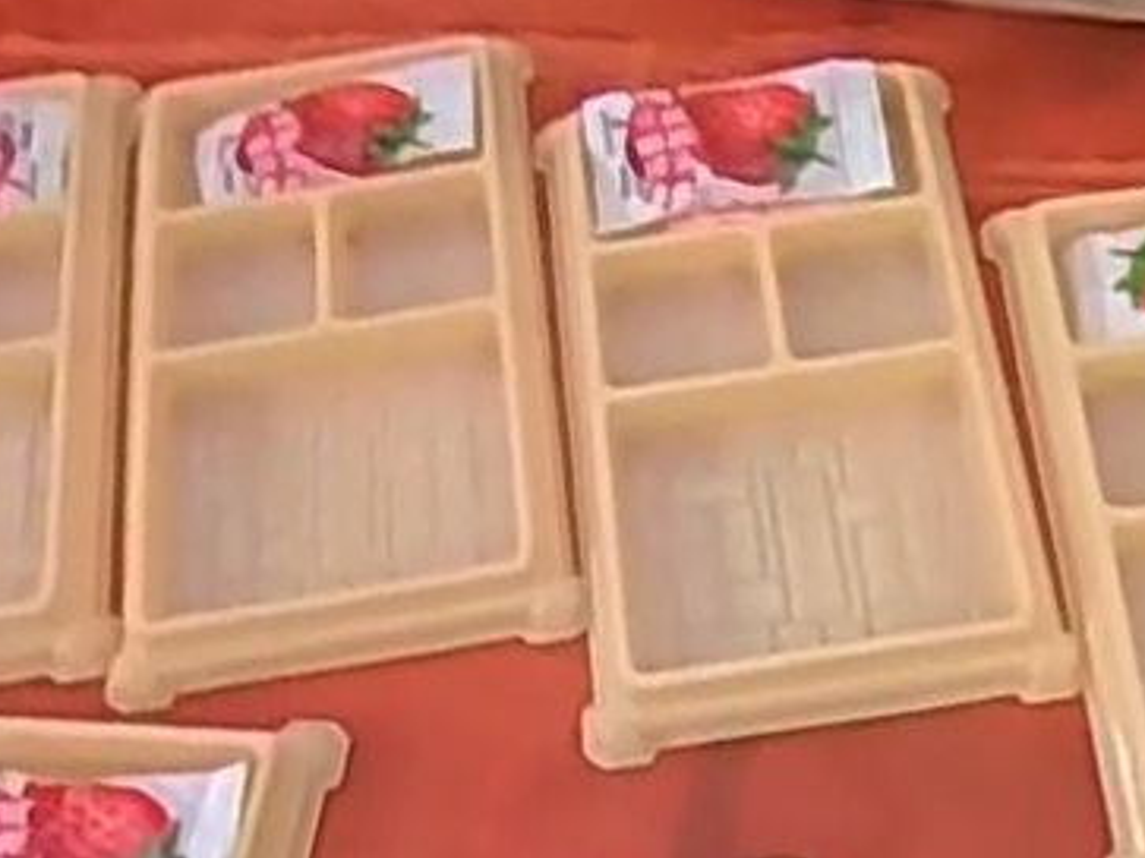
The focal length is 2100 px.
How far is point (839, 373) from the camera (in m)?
0.362
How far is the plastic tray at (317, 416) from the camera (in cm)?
38.2
